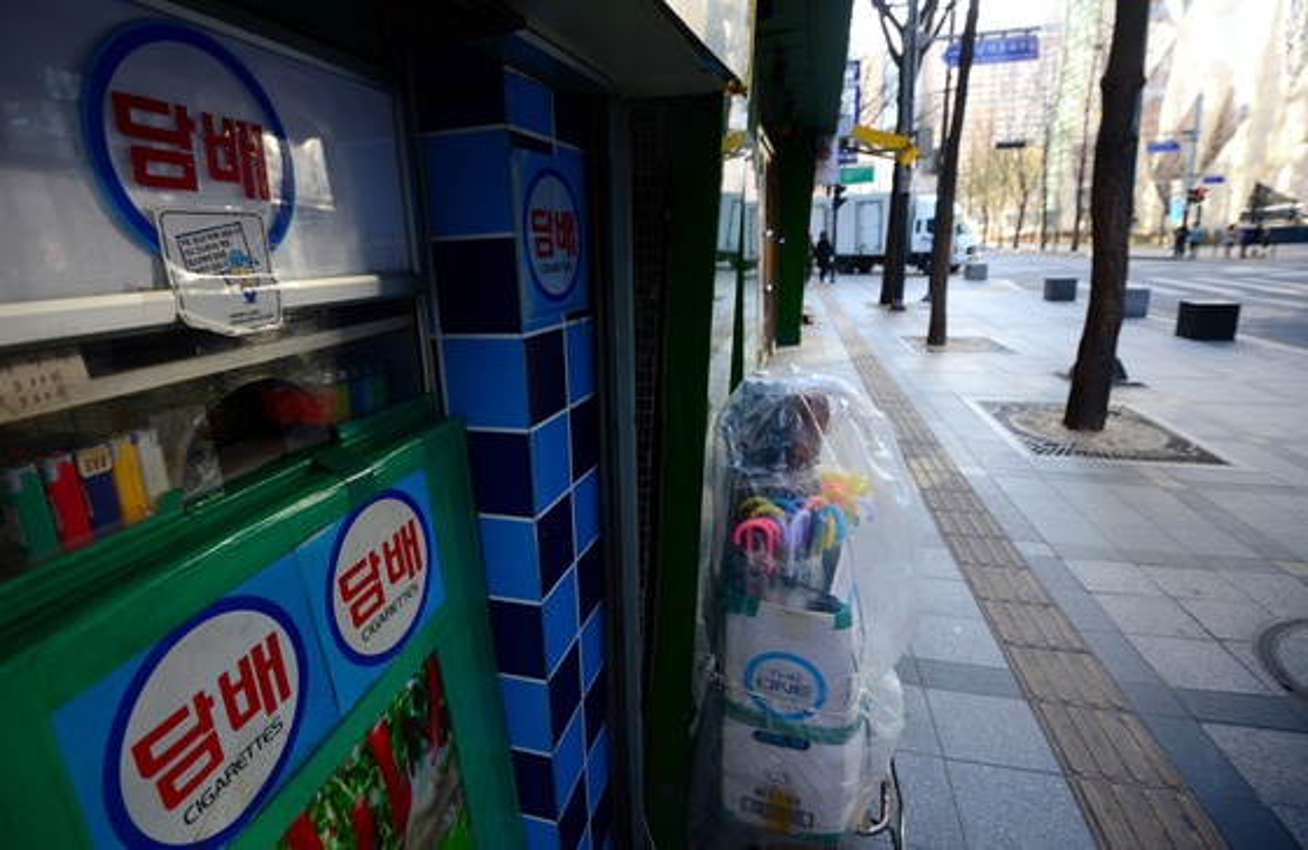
From the camera, how far is the white notice sign at (220, 269)?
[A] 65.7 inches
[B] 37.4 inches
Answer: [B] 37.4 inches
Next: the circular 담배 sign at (183, 129) or the drain grate at (1096, 444), which is closer to the camera?
[A] the circular 담배 sign
[B] the drain grate
Answer: [A] the circular 담배 sign
The white notice sign at (220, 269) to point (211, 241), how far?
[A] 1.3 inches
[B] 0.7 inches
Answer: [A] 1.3 inches
Who is nearer to the camera, point (159, 426) or point (419, 127)?
[A] point (419, 127)
[B] point (159, 426)
Answer: [B] point (159, 426)
